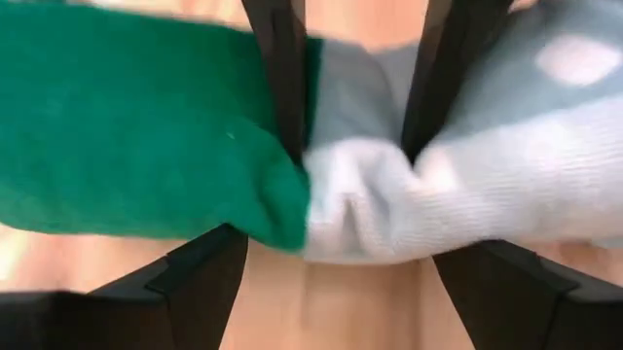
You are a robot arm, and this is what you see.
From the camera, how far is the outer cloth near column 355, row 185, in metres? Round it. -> About 0.09 metres from the camera.
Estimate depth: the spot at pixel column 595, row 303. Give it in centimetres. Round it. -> Its depth is about 5 centimetres.
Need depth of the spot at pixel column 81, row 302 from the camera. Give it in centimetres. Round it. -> 4 centimetres.
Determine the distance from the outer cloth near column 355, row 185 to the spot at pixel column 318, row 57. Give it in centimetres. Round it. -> That's roughly 5 centimetres.
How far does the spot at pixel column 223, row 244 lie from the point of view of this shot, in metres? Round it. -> Roughly 0.08 metres.
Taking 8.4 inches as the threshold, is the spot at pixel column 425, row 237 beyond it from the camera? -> nope
